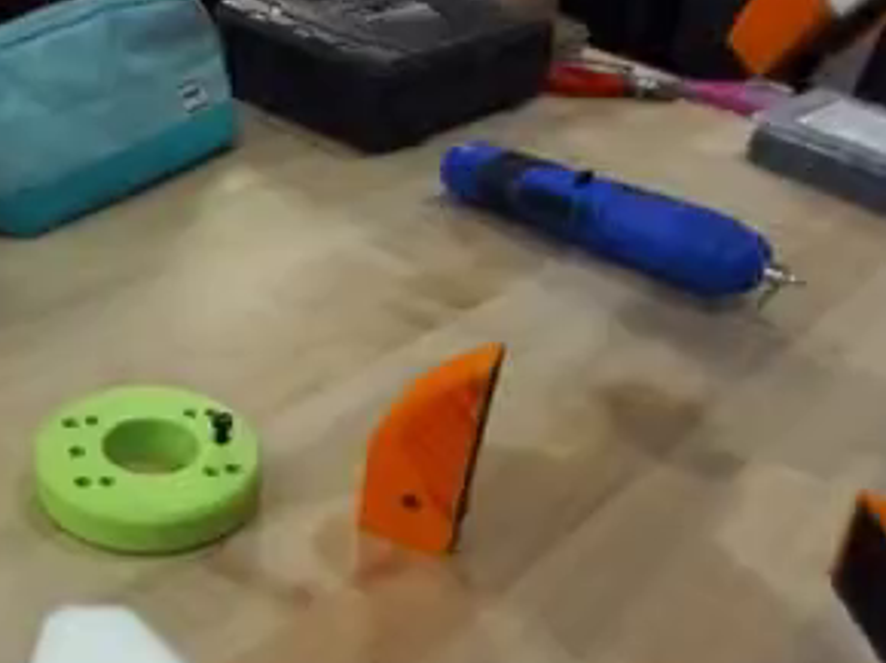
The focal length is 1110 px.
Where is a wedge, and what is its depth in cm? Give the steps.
Pixel: (432, 450)
Edge pixels: (376, 428), (477, 453)
Size in the image = √((477 − 376)² + (453 − 428)²) = 104 px
Actual size ≈ 3.9 cm
Distance from the camera = focal length × actual size ÷ size in the image = 1110 × 3.9 ÷ 104 = 41.6 cm
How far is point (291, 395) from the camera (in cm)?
51.6
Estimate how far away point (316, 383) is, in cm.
52.6
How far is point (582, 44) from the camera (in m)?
0.988
